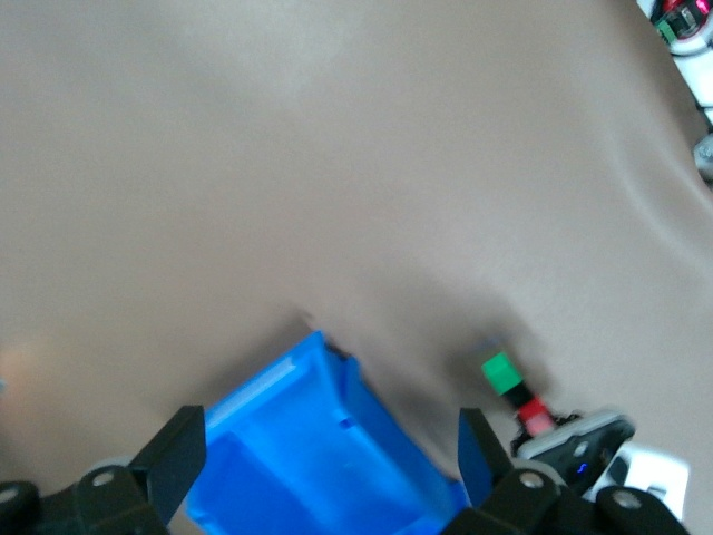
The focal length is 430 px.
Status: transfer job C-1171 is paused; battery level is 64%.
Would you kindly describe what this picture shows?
The picture shows a pale, smooth surface seen from a gripper's camera, with a blue container, dark gripper parts along the bottom edge, and a robotic device with green, black and red parts to the right.
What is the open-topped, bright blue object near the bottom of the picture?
It is a plastic bin.
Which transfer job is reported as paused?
The paused transfer job is C-1171.
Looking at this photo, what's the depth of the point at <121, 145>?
53.8 cm
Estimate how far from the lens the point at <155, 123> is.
53.0 cm
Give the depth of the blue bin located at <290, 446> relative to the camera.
63.6 cm
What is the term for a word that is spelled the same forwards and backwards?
A palindrome.
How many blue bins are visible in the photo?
One blue bin.
